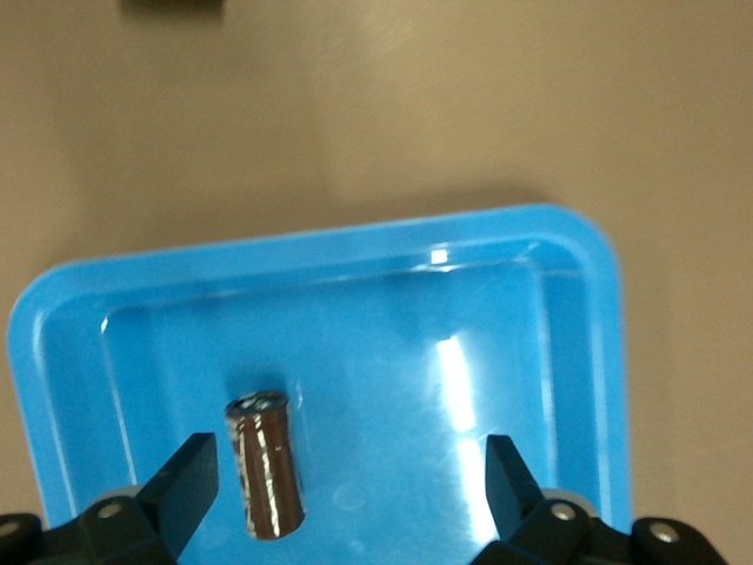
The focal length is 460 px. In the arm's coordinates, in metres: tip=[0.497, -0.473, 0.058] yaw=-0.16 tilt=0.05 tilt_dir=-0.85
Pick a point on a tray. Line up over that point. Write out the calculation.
Tray: at (353, 294)
Going straight down, the gripper lands at: (354, 396)
Error right in the picture: about 0.001 m
Error up in the picture: about 0.052 m
Picture right, in the arm's axes = (cos(yaw), sin(yaw)) = (cos(-0.16), sin(-0.16)) = (0.987, -0.159)
Picture up, in the arm's axes = (-sin(yaw), cos(yaw)) = (0.159, 0.987)
Move = error right * picture right + error up * picture up = 0.001 * (0.987, -0.159) + 0.052 * (0.159, 0.987) = (0.009, 0.051) m
New position = tip + move = (0.497, -0.473) + (0.009, 0.051) = (0.506, -0.422) m
Length of the move = sqrt(0.009^2 + 0.051^2) = 0.052 m
Lined up already (within 0.02 m)? 0.052 >= 0.02, so no
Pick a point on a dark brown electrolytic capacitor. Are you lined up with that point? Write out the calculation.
Dark brown electrolytic capacitor: at (265, 465)
Going straight down, the gripper lands at: (354, 396)
Error right in the picture: about -0.040 m
Error up in the picture: about -0.021 m
Picture right, in the arm's axes = (cos(yaw), sin(yaw)) = (cos(-0.16), sin(-0.16)) = (0.987, -0.159)
Picture up, in the arm's axes = (-sin(yaw), cos(yaw)) = (0.159, 0.987)
Move = error right * picture right + error up * picture up = -0.040 * (0.987, -0.159) + (-0.021) * (0.159, 0.987) = (-0.043, -0.014) m
New position = tip + move = (0.497, -0.473) + (-0.043, -0.014) = (0.454, -0.487) m
Length of the move = sqrt((-0.043)^2 + (-0.014)^2) = 0.045 m
Lined up (within 0.02 m)? 0.045 >= 0.02, so no
